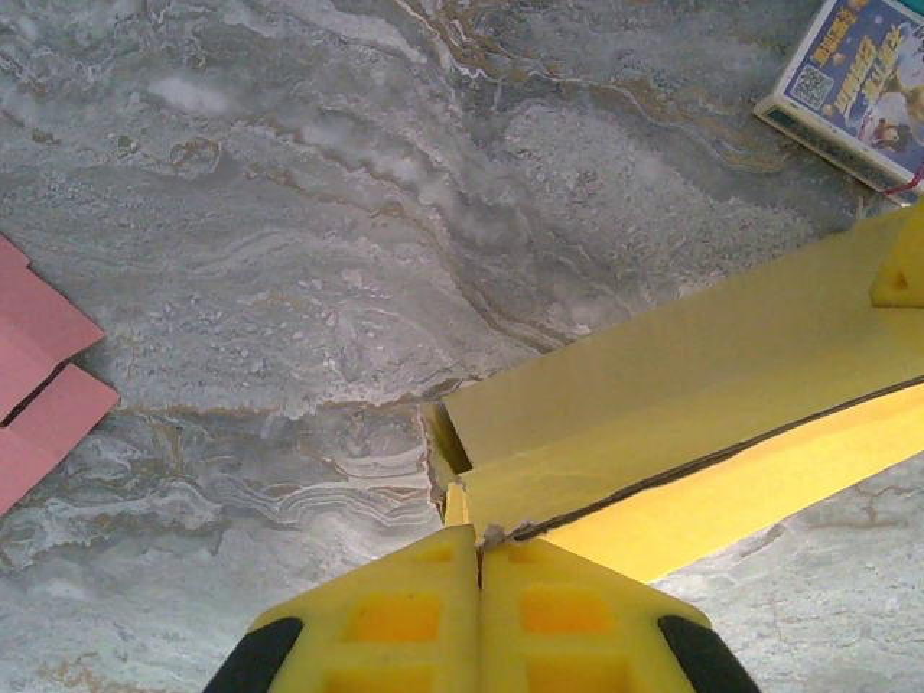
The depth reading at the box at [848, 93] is 23 centimetres.
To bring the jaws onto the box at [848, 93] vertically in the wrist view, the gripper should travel 7 centimetres up.
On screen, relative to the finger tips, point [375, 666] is lower.
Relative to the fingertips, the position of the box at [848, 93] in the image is higher.
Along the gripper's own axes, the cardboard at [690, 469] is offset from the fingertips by 3 centimetres right, 2 centimetres up and 0 centimetres forward.
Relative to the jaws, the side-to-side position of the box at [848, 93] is 15 centimetres right.
